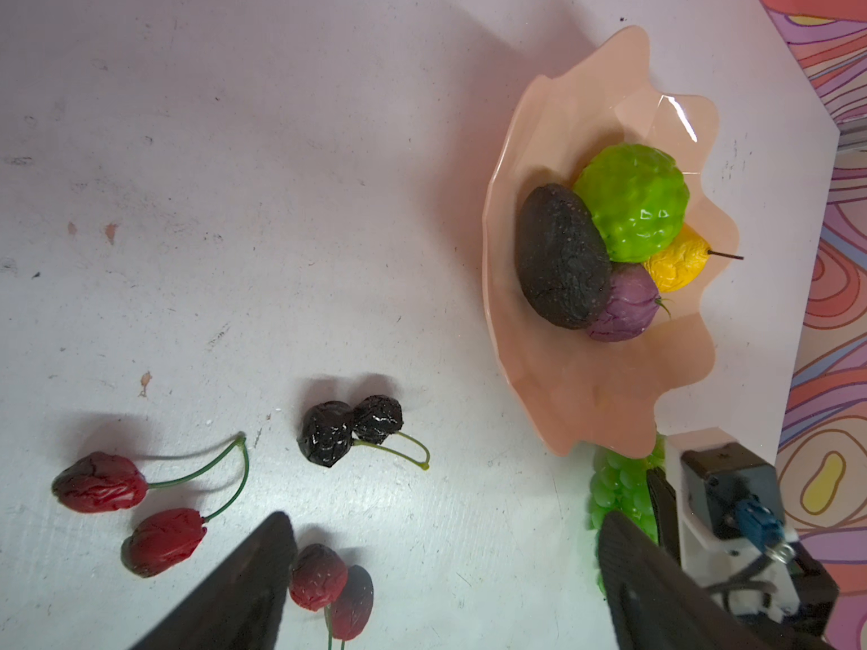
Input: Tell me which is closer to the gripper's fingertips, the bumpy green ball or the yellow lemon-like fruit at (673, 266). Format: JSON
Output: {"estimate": "bumpy green ball"}
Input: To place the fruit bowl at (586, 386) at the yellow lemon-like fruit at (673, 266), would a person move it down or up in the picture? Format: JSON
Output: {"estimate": "up"}
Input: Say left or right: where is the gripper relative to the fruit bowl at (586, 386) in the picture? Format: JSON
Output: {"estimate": "left"}
